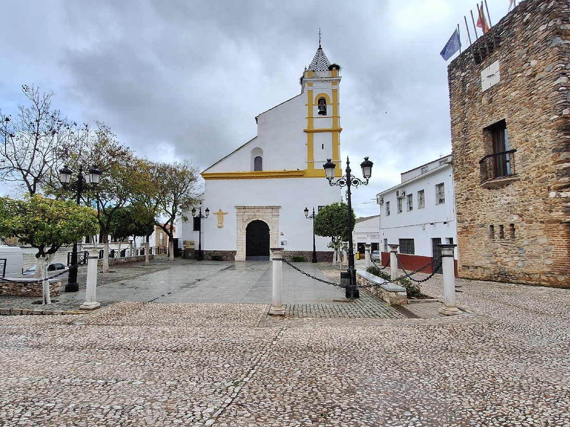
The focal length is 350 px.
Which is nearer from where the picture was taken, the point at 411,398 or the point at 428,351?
the point at 411,398

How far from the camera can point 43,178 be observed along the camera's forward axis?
1411 cm

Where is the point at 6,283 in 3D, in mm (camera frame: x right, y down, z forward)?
(-6865, 1720, 8163)

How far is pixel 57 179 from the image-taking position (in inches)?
567

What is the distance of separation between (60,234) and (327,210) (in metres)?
15.6

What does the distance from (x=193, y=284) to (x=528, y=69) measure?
12.3 m

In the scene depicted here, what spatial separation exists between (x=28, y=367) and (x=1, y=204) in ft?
21.5

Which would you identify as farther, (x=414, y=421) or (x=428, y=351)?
(x=428, y=351)

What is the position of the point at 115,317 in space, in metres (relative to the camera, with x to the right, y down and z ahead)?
(-3.16, 1.93, 6.29)

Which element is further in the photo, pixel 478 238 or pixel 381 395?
pixel 478 238

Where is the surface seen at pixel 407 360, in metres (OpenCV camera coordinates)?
(1.34, 1.64, 4.02)

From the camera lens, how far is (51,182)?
14.4 m

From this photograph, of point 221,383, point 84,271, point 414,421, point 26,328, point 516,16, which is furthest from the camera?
point 84,271

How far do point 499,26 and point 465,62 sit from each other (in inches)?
69.0

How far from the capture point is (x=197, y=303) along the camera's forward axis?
7.84 m

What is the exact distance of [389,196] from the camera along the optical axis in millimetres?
21761

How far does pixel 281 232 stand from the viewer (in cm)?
2655

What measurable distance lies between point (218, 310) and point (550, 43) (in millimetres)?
11397

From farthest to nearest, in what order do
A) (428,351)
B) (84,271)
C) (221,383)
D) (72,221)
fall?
(84,271), (72,221), (428,351), (221,383)

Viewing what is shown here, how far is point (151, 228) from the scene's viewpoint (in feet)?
78.4

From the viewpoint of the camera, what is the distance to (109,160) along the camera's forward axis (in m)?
15.8

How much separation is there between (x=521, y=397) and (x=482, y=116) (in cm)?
1199

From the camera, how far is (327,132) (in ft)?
90.2
